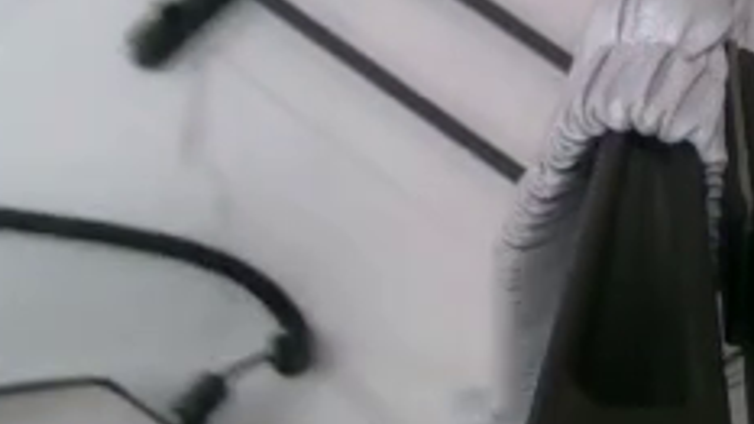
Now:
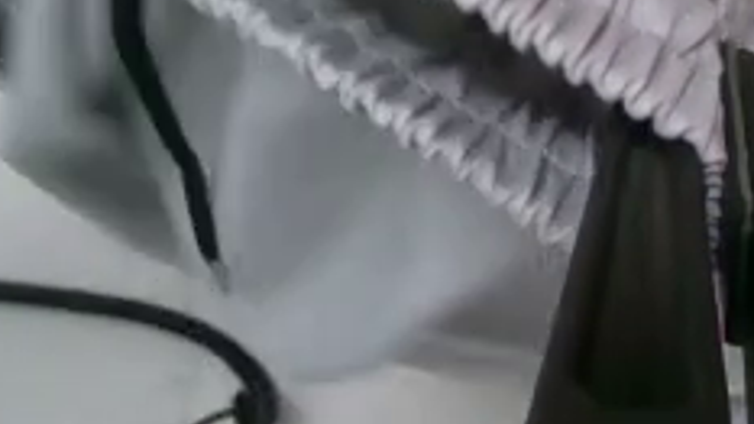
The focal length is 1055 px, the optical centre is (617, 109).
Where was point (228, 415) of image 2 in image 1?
[265, 360]
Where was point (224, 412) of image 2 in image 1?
[262, 356]
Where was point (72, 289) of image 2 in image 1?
[108, 223]
